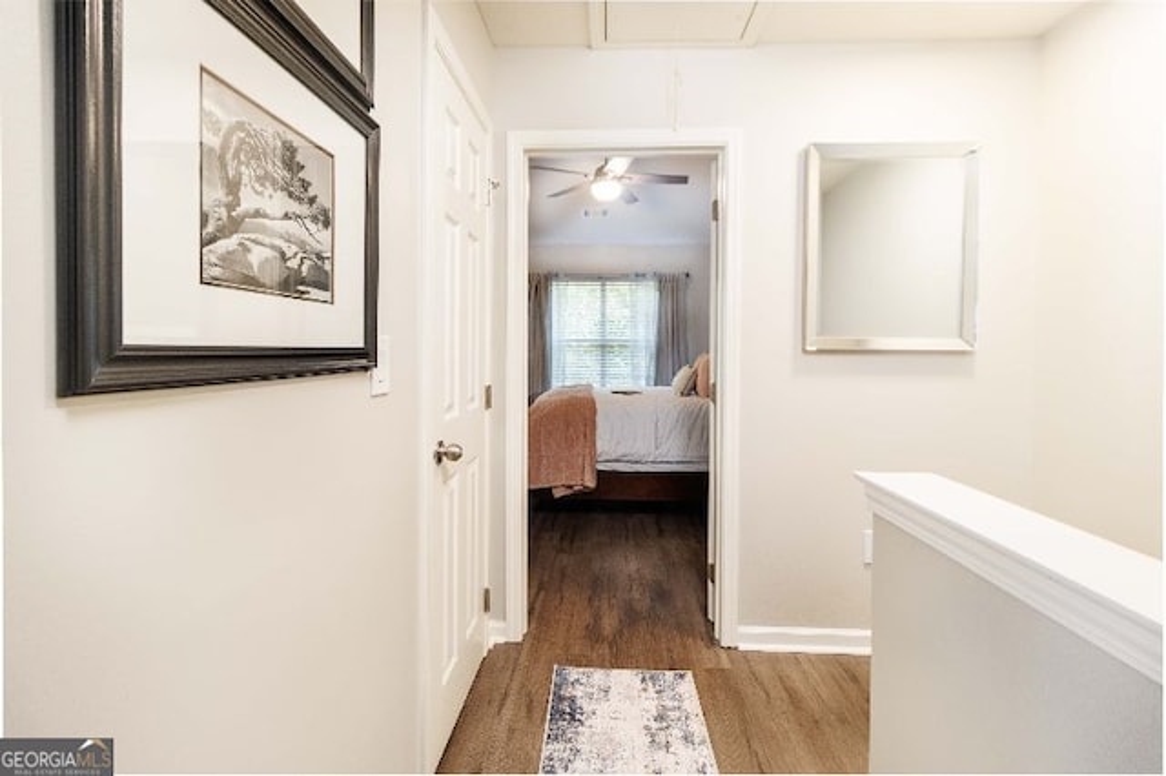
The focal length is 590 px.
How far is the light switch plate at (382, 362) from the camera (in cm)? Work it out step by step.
Opposite edges: (380, 335), (380, 396)
Real size ≈ 13.5 cm
Apparent size = 396 - 335 = 61 px
Distance from the camera = focal length · real size / apparent size = 590 · 13.5 / 61 = 130.6 cm
